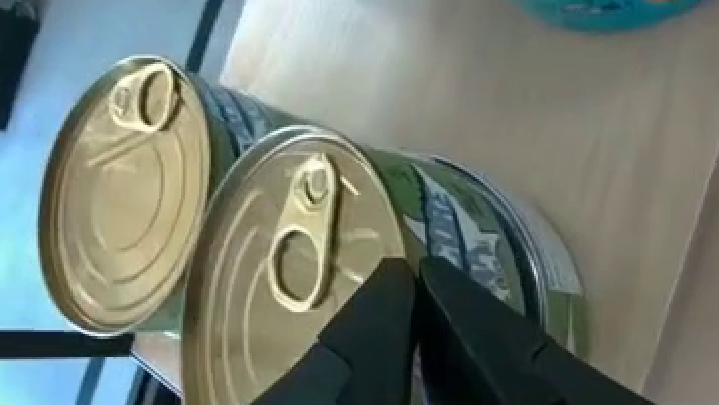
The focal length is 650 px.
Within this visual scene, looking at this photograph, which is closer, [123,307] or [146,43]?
[123,307]

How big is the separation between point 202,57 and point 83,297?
171.0cm

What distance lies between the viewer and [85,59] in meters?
2.22

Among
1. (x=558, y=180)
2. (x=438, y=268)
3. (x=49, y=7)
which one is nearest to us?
(x=438, y=268)

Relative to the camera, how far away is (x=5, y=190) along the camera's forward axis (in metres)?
2.41

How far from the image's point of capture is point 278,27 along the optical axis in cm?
26.5

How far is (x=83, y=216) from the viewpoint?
0.710ft

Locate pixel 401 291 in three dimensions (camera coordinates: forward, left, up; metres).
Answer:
(0.091, -0.006, -0.012)

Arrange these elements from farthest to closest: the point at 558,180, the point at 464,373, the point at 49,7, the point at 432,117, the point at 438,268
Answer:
the point at 49,7 → the point at 432,117 → the point at 558,180 → the point at 438,268 → the point at 464,373

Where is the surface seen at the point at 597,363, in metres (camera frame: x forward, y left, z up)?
(0.167, -0.060, -0.041)

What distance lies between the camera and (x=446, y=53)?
0.701 feet

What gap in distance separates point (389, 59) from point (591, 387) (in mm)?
177

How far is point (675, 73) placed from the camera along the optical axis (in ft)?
0.55

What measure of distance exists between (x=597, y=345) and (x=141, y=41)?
2.08 meters

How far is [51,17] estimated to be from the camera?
2.44m

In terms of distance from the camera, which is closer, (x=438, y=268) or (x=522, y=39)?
(x=438, y=268)

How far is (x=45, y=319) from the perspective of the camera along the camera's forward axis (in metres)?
2.08

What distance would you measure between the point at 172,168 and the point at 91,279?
1.98 inches

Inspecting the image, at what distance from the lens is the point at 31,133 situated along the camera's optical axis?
2.37 m

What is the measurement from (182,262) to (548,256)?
97mm

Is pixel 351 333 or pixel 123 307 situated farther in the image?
pixel 123 307

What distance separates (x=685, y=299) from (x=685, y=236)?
0.157ft

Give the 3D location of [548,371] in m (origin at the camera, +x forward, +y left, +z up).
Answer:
(0.068, -0.019, -0.017)
